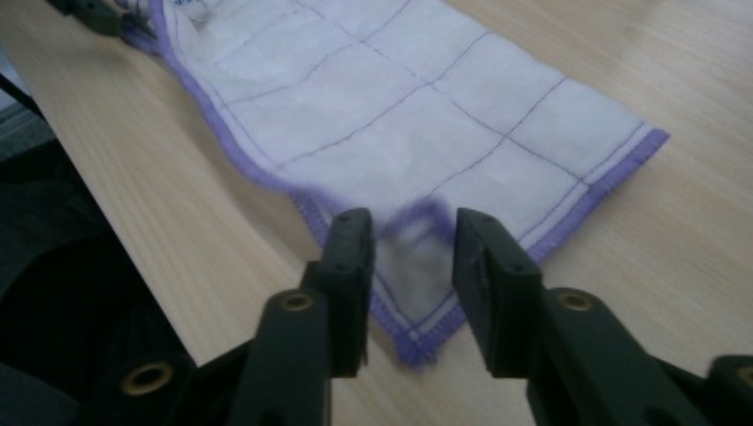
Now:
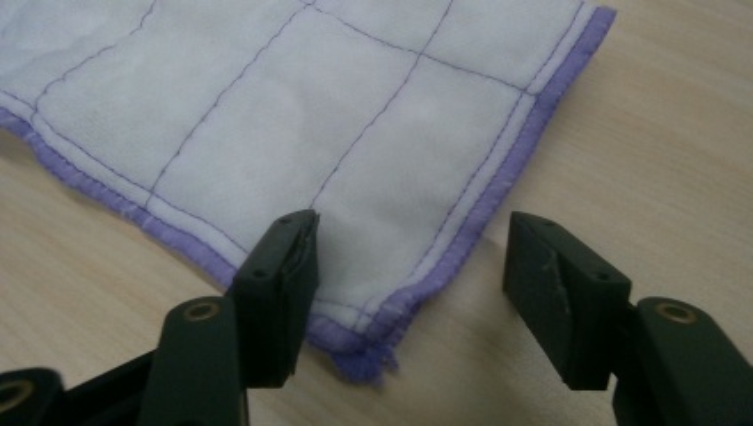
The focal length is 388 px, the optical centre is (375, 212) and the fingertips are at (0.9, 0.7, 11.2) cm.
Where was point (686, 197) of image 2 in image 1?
[707, 295]
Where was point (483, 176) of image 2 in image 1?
[536, 234]
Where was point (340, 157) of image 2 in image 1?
[433, 188]
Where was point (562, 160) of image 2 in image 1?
[603, 241]
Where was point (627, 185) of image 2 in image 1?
[657, 273]
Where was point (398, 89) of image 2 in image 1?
[483, 157]
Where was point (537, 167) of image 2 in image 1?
[581, 241]
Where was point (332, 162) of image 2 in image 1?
[427, 190]
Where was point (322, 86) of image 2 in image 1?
[427, 142]
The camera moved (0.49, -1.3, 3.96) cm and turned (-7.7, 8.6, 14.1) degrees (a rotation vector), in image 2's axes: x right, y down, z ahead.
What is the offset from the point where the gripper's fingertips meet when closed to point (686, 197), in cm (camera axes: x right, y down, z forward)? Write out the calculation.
Match in image 1: (707, 295)
Lens distortion: small
Without the rotation = (707, 295) rotated by (7.7, -8.6, -14.1) degrees = (619, 169)
Parallax in x = 619 - 686 = -67 px
Pixels from centre = 619 - 375 = 244 px
Depth = (focal length · move right - pixels from centre · move ahead) / parallax = (388 · 0.49 - 244 · 3.96) / (-67) = (190.12 - 966.24) / (-67) = -776.12 / (-67) = 11.6 cm
Right of the camera = (x - centre x) · depth / focal length = (686 - 375) · 11.6 / 388 = 9.3 cm
Down from the camera = (y - centre y) · depth / focal length = (197 - 212) · 11.6 / 388 = -0.4 cm
From the fingertips = (right, down, depth) - fingertips = (9.3, -0.4, 11.6) - (0.9, 0.7, 11.2) = (8.4, -1.1, 0.4) cm
Would the fingertips close on that exact spot? no
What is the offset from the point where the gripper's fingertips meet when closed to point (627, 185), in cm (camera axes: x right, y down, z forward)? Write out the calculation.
Match in image 1: (657, 273)
Lens distortion: small
Without the rotation = (657, 273) rotated by (7.7, -8.6, -14.1) degrees = (576, 160)
Parallax in x = 576 - 627 = -51 px
Pixels from centre = 576 - 375 = 201 px
Depth = (focal length · move right - pixels from centre · move ahead) / parallax = (388 · 0.49 - 201 · 3.96) / (-51) = (190.12 - 795.96) / (-51) = -605.84 / (-51) = 11.9 cm
Right of the camera = (x - centre x) · depth / focal length = (627 - 375) · 11.9 / 388 = 7.7 cm
Down from the camera = (y - centre y) · depth / focal length = (185 - 212) · 11.9 / 388 = -0.8 cm
From the fingertips = (right, down, depth) - fingertips = (7.7, -0.8, 11.9) - (0.9, 0.7, 11.2) = (6.8, -1.5, 0.7) cm
Would the fingertips close on that exact spot? no
